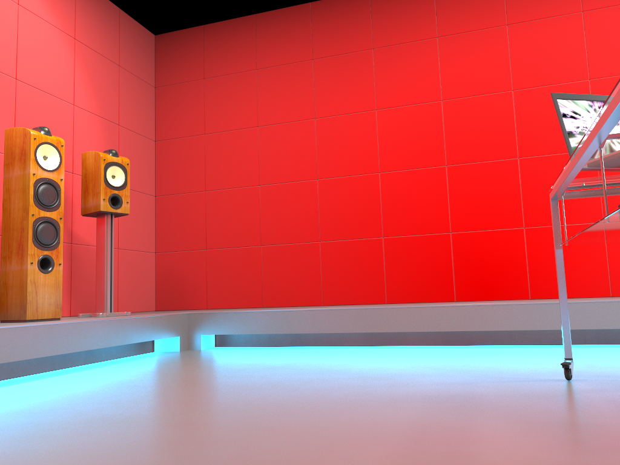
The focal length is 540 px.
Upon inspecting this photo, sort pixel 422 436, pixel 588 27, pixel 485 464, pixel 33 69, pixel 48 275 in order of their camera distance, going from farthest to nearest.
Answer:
pixel 588 27
pixel 33 69
pixel 48 275
pixel 422 436
pixel 485 464

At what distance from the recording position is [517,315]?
298cm

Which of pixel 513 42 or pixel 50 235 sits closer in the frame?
pixel 50 235

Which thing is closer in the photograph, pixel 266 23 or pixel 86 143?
pixel 86 143

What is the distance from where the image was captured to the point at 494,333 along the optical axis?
3192 mm

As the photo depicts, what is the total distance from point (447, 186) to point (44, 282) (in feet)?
8.96

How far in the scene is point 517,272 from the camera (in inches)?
147

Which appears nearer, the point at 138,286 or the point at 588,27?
the point at 588,27

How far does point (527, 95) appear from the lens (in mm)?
3844

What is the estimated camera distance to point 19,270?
2759mm

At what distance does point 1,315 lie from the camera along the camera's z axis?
2798 mm

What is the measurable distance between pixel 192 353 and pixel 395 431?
227 cm

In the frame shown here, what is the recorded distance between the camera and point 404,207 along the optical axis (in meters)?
4.04

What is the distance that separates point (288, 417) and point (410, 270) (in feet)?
8.64

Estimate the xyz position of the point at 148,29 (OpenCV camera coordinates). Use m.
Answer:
(-1.46, -1.82, 4.83)

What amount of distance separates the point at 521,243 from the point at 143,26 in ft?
12.0

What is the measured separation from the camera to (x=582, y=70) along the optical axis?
3.75 m

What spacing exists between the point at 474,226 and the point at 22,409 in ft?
10.1

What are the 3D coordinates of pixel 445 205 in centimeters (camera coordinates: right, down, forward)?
(99, -20, 395)

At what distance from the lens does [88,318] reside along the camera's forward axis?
3104mm

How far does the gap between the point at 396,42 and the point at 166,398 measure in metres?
3.33

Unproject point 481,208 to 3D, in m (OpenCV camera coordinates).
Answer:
(1.23, -0.17, 3.86)

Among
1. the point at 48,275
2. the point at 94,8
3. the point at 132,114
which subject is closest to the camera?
the point at 48,275
